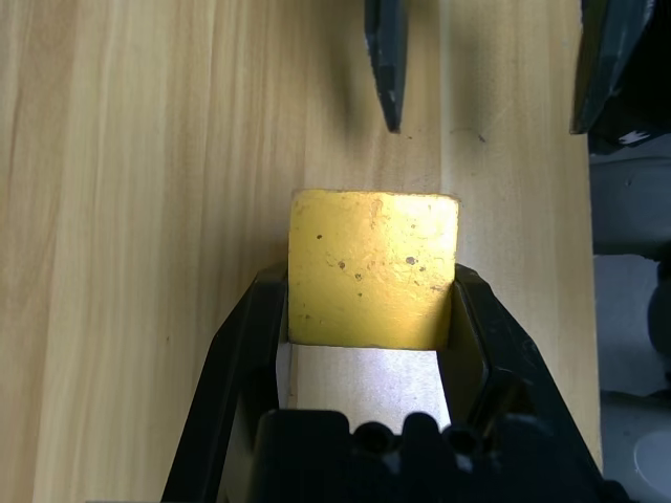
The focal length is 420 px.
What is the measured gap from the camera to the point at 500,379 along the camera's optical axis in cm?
7.6

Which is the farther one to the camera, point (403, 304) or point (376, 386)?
point (376, 386)

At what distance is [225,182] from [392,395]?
5.98 inches

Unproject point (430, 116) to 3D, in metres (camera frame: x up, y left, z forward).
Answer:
(0.082, -0.056, 0.246)

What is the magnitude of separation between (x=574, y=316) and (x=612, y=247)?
227mm

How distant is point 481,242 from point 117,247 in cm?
20.6

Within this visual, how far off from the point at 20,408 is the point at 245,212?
6.27 inches

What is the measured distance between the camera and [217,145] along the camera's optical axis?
24.0 centimetres

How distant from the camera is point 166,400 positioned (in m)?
0.224

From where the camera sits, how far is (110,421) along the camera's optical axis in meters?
0.221

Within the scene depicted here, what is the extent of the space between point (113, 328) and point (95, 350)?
15mm

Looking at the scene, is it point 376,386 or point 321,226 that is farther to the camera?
point 376,386

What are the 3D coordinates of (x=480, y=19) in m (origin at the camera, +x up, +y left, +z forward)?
(0.146, -0.089, 0.254)

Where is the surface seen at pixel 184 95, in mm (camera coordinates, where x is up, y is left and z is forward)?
(94, 89, 243)

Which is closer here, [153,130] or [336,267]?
[336,267]

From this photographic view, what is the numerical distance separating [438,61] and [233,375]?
9.34 inches

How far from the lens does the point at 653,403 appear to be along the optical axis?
0.366 meters

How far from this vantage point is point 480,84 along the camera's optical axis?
249mm

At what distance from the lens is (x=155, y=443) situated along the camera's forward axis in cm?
22.1

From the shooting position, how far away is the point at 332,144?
243 millimetres

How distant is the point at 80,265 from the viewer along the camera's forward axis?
23.0 cm
